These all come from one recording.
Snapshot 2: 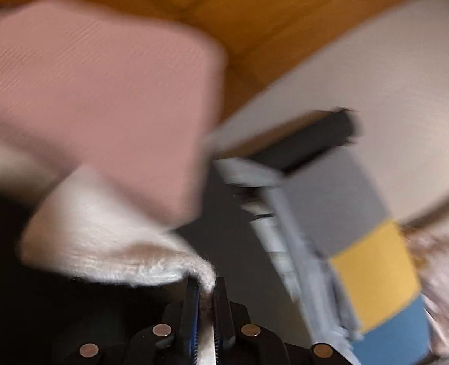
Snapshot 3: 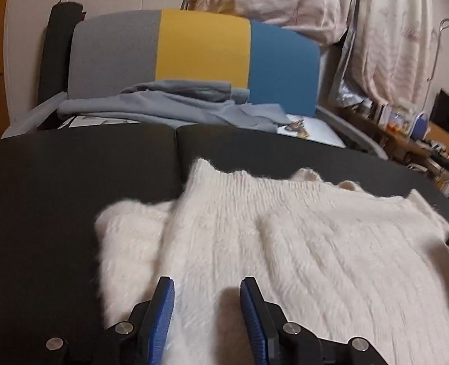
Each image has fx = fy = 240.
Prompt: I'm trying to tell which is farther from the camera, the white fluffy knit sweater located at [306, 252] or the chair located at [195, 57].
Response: the chair

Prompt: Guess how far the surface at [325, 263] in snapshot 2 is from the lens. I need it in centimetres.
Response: approx. 75.6 centimetres

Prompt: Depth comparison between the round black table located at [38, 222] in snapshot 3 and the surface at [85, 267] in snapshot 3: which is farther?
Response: the round black table located at [38, 222] in snapshot 3

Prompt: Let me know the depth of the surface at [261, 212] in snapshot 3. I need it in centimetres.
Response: approx. 18.9 centimetres

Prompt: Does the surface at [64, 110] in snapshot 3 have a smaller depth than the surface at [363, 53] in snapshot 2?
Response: yes

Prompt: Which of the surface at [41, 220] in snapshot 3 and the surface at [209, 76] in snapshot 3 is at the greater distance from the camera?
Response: the surface at [209, 76] in snapshot 3

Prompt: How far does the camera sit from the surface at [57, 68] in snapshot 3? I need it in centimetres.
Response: approx. 76.4 centimetres

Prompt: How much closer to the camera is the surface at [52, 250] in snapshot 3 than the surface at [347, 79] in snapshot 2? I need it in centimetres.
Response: 76.5 centimetres

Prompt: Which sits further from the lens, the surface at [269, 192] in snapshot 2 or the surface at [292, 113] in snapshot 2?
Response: the surface at [292, 113] in snapshot 2

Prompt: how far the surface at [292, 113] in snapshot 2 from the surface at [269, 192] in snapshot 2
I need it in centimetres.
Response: approx. 43.8 centimetres

